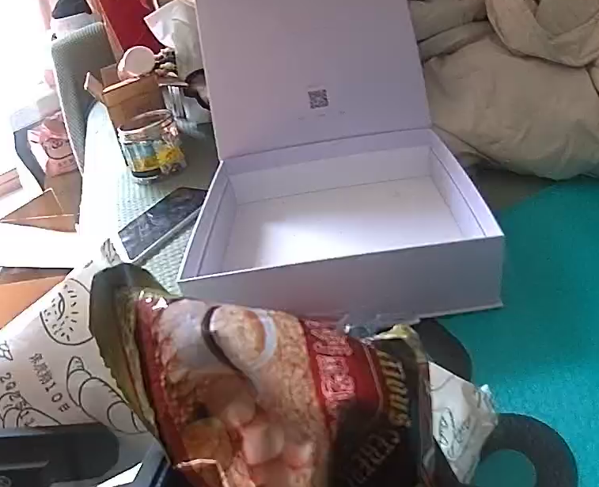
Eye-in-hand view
Need to know how much deeper pixel (53, 455) is than pixel (309, 420). I need it in metres.
0.034 metres
Work out how far pixel (211, 178) is from the camera's viewpoint. I need it in metres.
0.605 metres
How far off is pixel (77, 46) from pixel (324, 178)? I need it in metres.
1.017 metres
Between pixel (335, 51) and pixel (173, 353), which is nearer the lens?
pixel (173, 353)
What's the extra depth of pixel (77, 46) beyond pixel (324, 178)? I need it in metres.
0.642 metres
In the actual world, pixel (309, 420) is how far from pixel (173, 353)? I need it in metres.
0.029 metres
